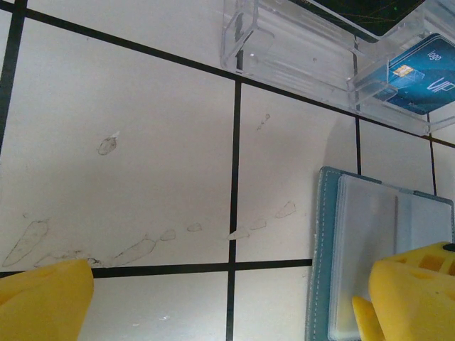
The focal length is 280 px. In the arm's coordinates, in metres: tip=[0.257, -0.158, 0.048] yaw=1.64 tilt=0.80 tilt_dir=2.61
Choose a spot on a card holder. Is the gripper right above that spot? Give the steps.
Card holder: at (327, 256)
Going straight down, the gripper lands at: (186, 260)
Gap right in the picture ≈ 0.084 m
Gap up in the picture ≈ -0.002 m
Picture right, in the arm's axes = (cos(yaw), sin(yaw)) = (cos(1.64), sin(1.64)) = (-0.069, 0.998)
Picture up, in the arm's axes = (-sin(yaw), cos(yaw)) = (-0.998, -0.069)
Move = gap right * picture right + gap up * picture up = 0.084 * (-0.069, 0.998) + (-0.002) * (-0.998, -0.069) = (-0.004, 0.084) m
Target = tip + move = (0.257, -0.158) + (-0.004, 0.084) = (0.253, -0.074) m
Distance to move = sqrt((-0.004)^2 + 0.084^2) = 0.084 m
Lined up (within 0.02 m)? 0.084 >= 0.02, so no
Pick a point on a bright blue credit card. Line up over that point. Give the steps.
Bright blue credit card: at (423, 74)
Going straight down, the gripper lands at: (186, 260)
Gap right in the picture ≈ 0.150 m
Gap up in the picture ≈ 0.116 m
Picture right, in the arm's axes = (cos(yaw), sin(yaw)) = (cos(1.64), sin(1.64)) = (-0.069, 0.998)
Picture up, in the arm's axes = (-sin(yaw), cos(yaw)) = (-0.998, -0.069)
Move = gap right * picture right + gap up * picture up = 0.150 * (-0.069, 0.998) + 0.116 * (-0.998, -0.069) = (-0.126, 0.142) m
Target = tip + move = (0.257, -0.158) + (-0.126, 0.142) = (0.131, -0.016) m
Distance to move = sqrt((-0.126)^2 + 0.142^2) = 0.190 m
Lined up before the move (within 0.02 m)? 0.190 >= 0.02, so no
